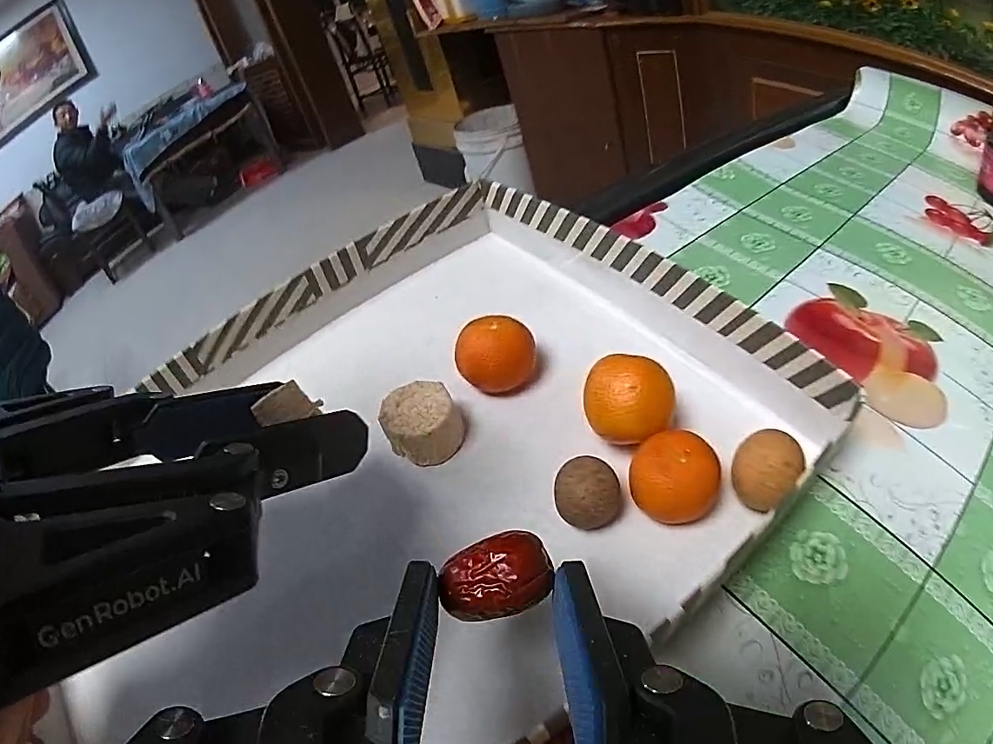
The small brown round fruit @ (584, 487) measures 0.8 inches across.
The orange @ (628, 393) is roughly 1.2 inches across.
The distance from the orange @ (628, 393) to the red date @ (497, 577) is 3.4 inches.
